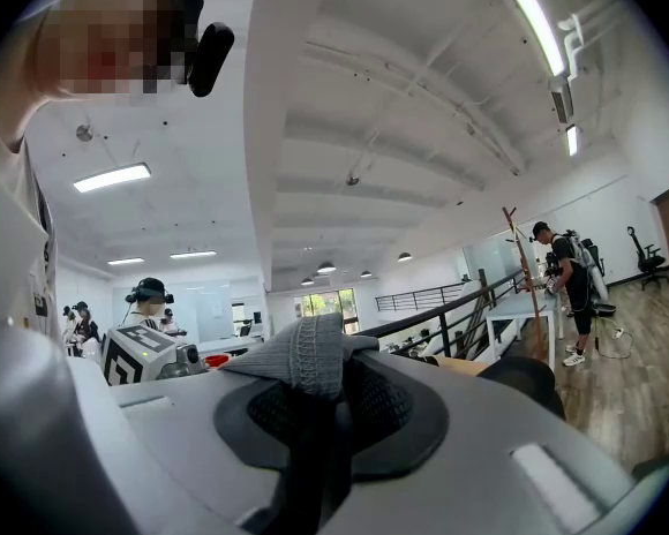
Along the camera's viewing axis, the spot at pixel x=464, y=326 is 3.69 meters out.
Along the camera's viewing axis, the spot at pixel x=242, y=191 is 3.19 meters out.
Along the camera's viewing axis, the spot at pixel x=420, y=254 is 6.72 meters out.
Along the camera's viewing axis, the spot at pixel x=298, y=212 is 4.42 meters out.
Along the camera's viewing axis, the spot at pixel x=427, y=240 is 6.38 meters out.
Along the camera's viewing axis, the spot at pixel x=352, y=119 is 2.02 meters out.
